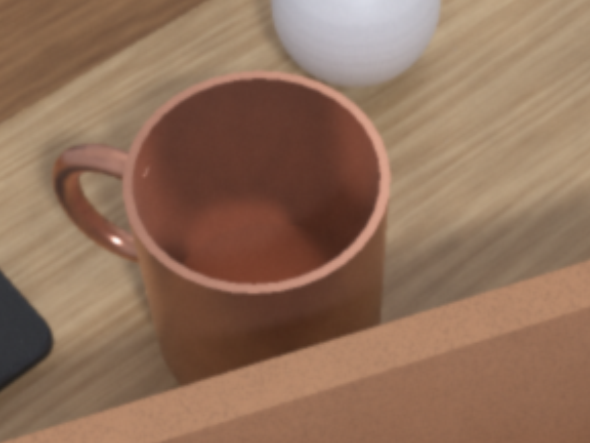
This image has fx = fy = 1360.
What's the depth of the ball located at (355, 1) in this frame? Measure in inches. Just the number. -> 21
Camera-to-mug located at (244, 218) range? Measure in inches. Just the number. -> 21
Guess how far the point at (156, 214) is from the lens. Measure in inches. Just the number. -> 19
Estimate how far the ball located at (355, 1) lies from the mug located at (244, 218) in the physical scene. Measure in inches. Just the number. -> 4
please estimate depth for the point at (242, 128)
Measure in inches. Just the number. -> 19
Distance of the point at (320, 64) from the lens? Measure in inches. Just the number. -> 21
What's the range from the camera to the point at (265, 249)? Measure in inches. Just the number. -> 21
